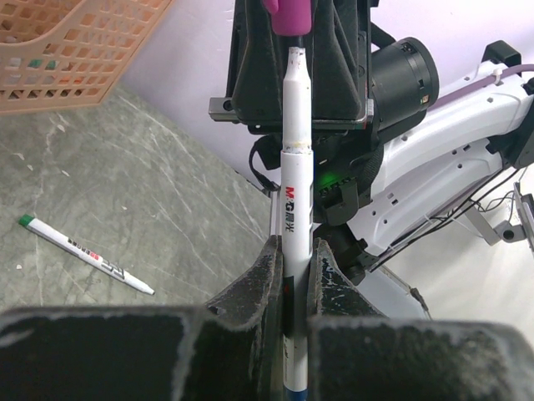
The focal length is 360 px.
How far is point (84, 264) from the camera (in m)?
0.328
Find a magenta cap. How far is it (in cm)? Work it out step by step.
Pixel: (295, 20)
Endpoints: (271, 18), (310, 18)
Span in pixels = 310 - 271 = 39 px
True span ~ 1.1 cm
Distance = focal length * true span / span in pixels = 360 * 1.1 / 39 = 10.2 cm
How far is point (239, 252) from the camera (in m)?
0.520
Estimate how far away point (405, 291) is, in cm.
96.2
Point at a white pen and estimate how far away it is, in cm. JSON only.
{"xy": [30, 221], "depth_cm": 30.8}
